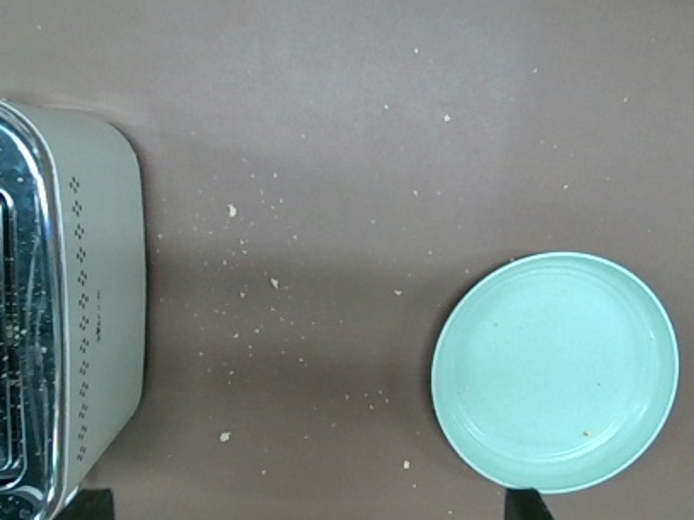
If you covered the half of the photo that doesn't show the toaster, which half would stay visible, right or left? left
To drag the toaster toward the middle of the image, which side of it do you hold, right or left? right
